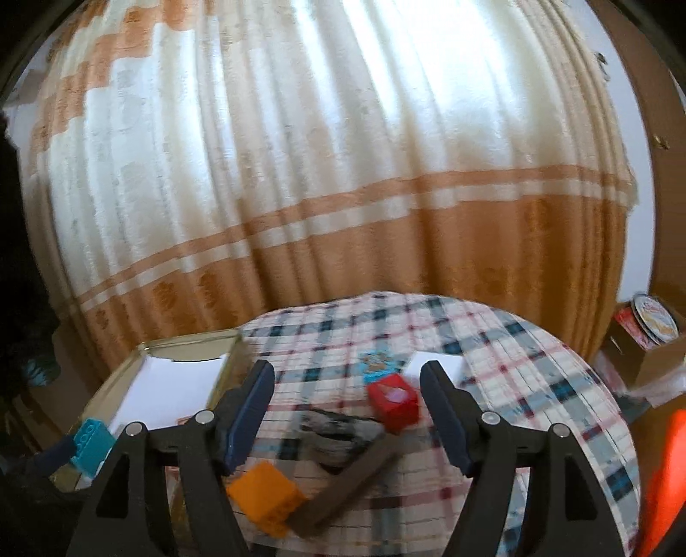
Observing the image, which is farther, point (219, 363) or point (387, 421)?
point (219, 363)

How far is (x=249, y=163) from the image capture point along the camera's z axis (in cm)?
44.0

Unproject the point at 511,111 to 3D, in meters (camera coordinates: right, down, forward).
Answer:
(0.362, -0.403, 0.384)

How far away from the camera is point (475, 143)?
42.6 centimetres

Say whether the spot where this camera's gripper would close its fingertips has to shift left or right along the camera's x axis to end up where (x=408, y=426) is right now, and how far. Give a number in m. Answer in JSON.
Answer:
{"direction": "right", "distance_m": 0.052}

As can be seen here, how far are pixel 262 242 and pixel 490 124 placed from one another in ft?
1.750

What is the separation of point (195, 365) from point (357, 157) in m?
0.423

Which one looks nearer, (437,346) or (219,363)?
(437,346)

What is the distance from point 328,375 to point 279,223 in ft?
1.036

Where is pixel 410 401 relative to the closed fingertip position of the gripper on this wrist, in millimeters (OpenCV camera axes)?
(49, 47, 62)

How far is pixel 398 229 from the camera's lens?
0.422 metres

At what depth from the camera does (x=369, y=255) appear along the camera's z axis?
474 mm

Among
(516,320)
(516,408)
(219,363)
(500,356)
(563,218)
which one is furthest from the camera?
(563,218)

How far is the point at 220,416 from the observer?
71mm

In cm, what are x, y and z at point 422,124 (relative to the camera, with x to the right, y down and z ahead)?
(13.5, -30.4, 38.2)

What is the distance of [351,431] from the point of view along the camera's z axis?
0.565ft

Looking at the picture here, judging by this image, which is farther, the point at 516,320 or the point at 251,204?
the point at 251,204

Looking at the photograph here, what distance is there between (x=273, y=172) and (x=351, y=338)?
331mm

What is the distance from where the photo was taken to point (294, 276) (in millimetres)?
517

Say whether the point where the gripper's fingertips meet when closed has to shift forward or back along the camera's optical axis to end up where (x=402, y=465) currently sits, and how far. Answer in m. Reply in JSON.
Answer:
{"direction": "forward", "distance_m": 0.037}

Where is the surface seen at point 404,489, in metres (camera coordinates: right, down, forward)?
(0.041, 0.137, 0.145)

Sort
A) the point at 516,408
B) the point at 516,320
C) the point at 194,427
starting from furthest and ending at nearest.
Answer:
1. the point at 516,320
2. the point at 516,408
3. the point at 194,427

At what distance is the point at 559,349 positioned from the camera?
8.02 inches

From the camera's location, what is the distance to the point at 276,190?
455mm

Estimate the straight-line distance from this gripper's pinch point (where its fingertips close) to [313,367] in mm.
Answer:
194

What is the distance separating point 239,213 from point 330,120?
25.2 centimetres

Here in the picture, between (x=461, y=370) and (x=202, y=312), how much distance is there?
535 millimetres
